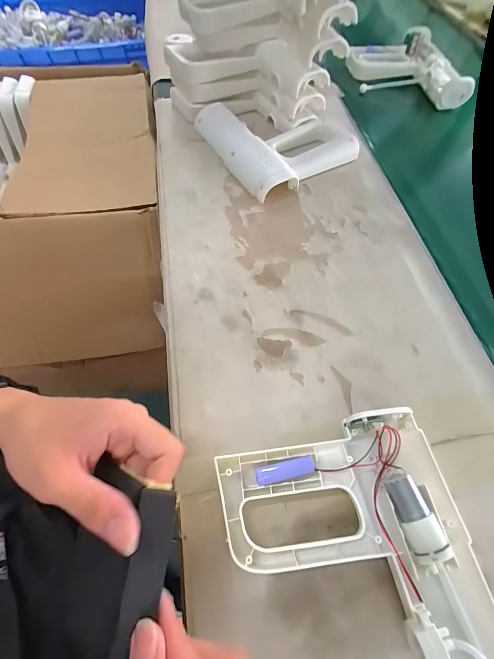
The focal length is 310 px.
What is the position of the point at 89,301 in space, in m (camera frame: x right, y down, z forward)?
(-0.247, -0.044, 0.483)

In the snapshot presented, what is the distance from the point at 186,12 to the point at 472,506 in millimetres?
707

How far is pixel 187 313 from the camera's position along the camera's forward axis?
0.36 metres

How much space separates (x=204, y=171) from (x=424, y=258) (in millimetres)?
339

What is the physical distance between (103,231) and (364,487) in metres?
0.46

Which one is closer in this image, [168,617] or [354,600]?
[168,617]

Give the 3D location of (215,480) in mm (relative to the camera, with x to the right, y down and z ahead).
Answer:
(-29, 137, 281)

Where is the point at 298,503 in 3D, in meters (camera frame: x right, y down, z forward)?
(0.046, 0.154, 0.274)

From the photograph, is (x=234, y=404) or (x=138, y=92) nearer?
(x=234, y=404)

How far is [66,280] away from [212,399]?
0.32m

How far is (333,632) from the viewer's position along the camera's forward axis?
0.23 m

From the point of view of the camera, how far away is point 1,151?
690mm

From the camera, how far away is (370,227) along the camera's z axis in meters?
0.42

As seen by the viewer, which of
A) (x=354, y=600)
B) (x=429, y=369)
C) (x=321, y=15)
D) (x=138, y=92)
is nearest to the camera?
(x=354, y=600)

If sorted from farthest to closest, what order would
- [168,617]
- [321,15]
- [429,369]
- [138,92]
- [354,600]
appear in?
1. [138,92]
2. [321,15]
3. [429,369]
4. [354,600]
5. [168,617]

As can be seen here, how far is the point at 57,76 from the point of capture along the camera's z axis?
2.133 ft

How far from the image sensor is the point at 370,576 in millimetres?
247

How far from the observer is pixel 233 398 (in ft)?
1.03

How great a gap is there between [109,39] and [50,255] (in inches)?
32.78

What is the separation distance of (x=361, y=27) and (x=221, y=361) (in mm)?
1478

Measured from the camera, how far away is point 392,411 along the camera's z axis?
0.843 feet

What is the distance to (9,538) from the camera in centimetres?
29.8

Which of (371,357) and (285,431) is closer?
(285,431)
